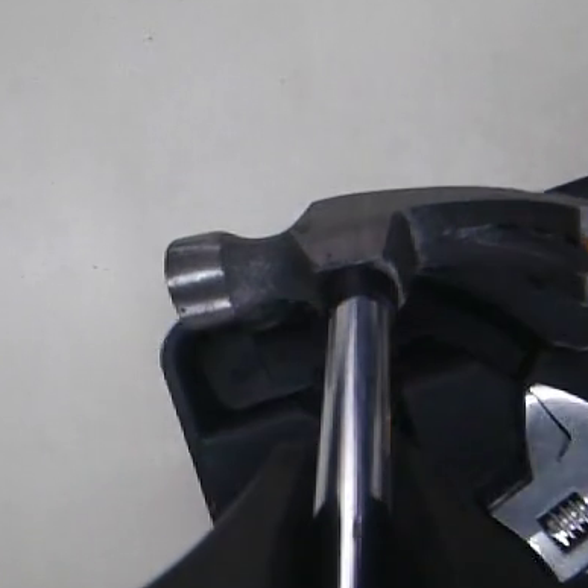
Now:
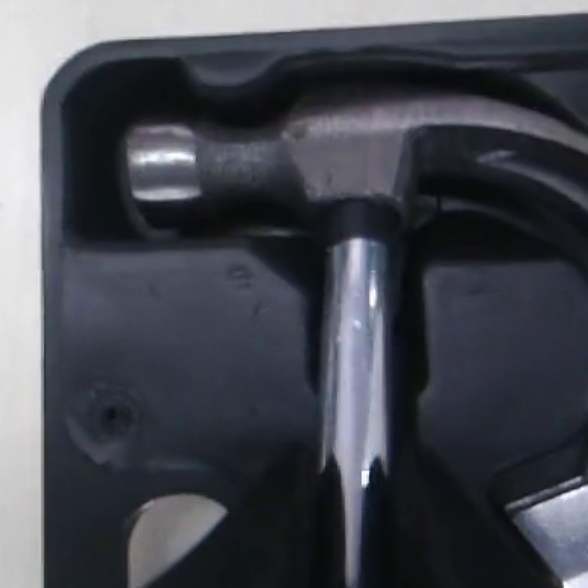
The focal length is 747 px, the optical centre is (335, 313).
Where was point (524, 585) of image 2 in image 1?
on the gripper
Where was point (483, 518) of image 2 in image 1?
on the gripper
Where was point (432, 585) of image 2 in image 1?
on the gripper
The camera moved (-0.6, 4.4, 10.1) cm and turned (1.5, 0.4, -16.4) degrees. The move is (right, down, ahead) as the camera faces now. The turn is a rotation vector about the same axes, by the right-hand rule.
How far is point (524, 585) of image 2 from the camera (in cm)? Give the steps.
Match in image 1: it moves with the camera, so can't triangulate
Depth by eye ≈ 7.6 cm
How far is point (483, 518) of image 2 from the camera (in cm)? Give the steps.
Match in image 1: it moves with the camera, so can't triangulate
Depth by eye ≈ 9.1 cm
